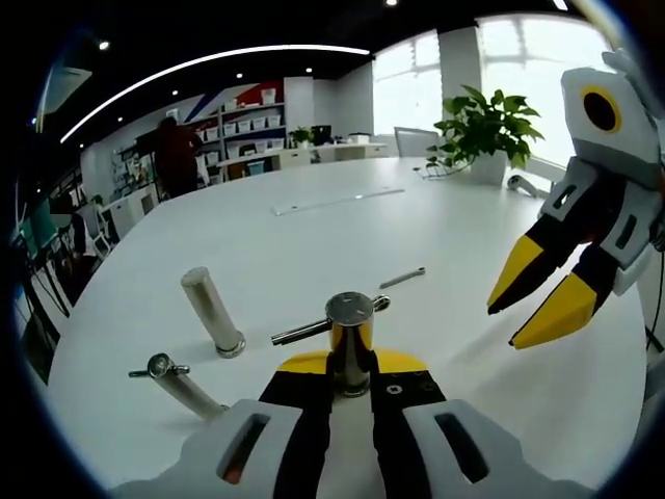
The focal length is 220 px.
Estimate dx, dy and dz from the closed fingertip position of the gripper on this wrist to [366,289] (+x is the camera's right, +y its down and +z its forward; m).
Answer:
(0.015, -0.028, 0.078)

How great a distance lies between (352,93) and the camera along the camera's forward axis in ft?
13.259

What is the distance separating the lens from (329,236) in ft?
0.949

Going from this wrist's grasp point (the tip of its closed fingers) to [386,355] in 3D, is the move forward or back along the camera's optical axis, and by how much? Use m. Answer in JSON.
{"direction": "back", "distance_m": 0.020}

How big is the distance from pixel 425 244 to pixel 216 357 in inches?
9.79

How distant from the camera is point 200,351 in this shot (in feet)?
0.426

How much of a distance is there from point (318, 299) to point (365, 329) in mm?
105

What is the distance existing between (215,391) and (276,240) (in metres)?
0.211

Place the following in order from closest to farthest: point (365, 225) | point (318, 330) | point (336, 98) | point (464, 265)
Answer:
point (318, 330)
point (464, 265)
point (365, 225)
point (336, 98)

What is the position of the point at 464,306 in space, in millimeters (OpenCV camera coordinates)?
(102, 44, 166)

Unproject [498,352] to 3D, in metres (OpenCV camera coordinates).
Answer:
(0.110, 0.071, 0.120)

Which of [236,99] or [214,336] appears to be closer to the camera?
[214,336]

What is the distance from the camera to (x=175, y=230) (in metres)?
0.360

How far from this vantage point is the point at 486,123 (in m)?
0.495

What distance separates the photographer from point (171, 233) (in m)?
0.347

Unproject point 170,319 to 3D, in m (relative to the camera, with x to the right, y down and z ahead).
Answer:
(-0.168, 0.062, 0.155)

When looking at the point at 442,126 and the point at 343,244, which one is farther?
the point at 442,126

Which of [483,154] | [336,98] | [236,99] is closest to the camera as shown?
[483,154]

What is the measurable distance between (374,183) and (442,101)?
112.63 inches

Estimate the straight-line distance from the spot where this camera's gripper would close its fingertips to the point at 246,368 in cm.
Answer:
7.3

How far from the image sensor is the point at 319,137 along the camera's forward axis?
10.431 feet

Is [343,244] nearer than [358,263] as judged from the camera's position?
No

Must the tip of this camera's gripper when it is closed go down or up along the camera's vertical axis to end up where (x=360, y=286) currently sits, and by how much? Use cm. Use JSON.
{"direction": "up", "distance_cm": 3.0}

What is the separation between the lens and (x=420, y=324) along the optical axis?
154mm

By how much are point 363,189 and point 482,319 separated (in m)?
0.408

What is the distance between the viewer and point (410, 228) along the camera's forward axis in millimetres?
304

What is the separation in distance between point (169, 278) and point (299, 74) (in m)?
5.901
